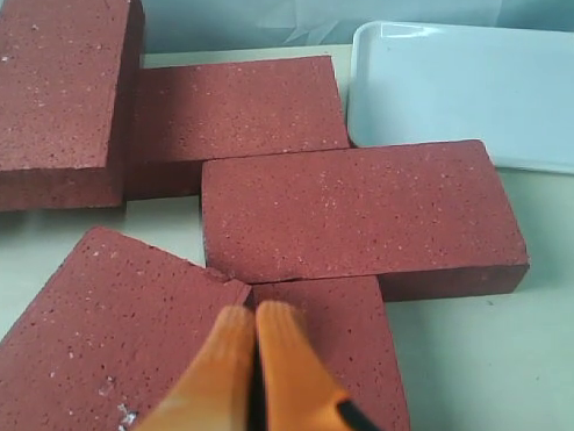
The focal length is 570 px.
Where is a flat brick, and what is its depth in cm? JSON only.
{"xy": [363, 220], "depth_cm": 43.4}
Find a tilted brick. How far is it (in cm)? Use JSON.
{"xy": [83, 371], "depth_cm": 32.4}
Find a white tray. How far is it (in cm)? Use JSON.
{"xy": [488, 91], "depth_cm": 57.8}
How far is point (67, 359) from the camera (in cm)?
32.8
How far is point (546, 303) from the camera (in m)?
0.445
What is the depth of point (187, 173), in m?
0.486
